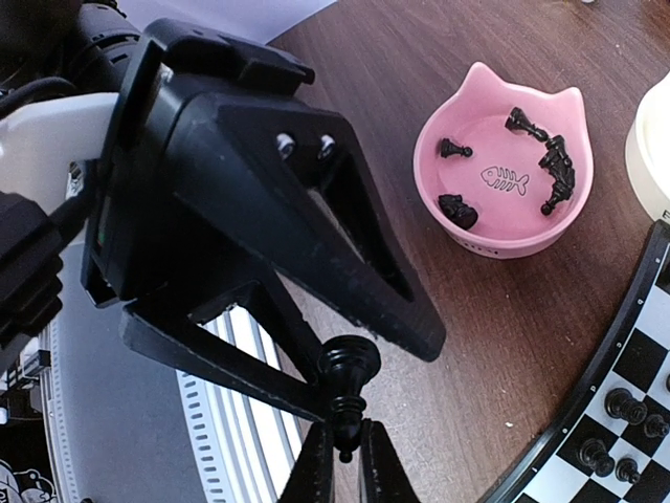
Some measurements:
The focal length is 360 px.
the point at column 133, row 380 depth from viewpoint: 35.9 cm
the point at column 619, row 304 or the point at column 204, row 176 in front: the point at column 204, row 176
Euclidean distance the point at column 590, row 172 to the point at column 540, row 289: 8.7 cm
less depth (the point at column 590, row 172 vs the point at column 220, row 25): the point at column 590, row 172
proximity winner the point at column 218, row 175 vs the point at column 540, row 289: the point at column 218, row 175
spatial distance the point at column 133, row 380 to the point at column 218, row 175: 40.7 cm
